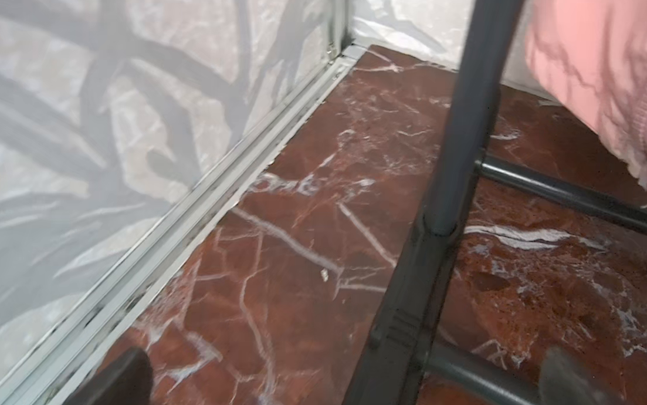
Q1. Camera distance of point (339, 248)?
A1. 0.313 metres

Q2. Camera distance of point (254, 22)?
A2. 0.391 metres

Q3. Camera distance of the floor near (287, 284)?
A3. 0.298 metres

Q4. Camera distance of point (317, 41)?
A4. 0.506 metres

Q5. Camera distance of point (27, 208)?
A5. 0.281 metres

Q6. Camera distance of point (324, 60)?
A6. 0.513 metres

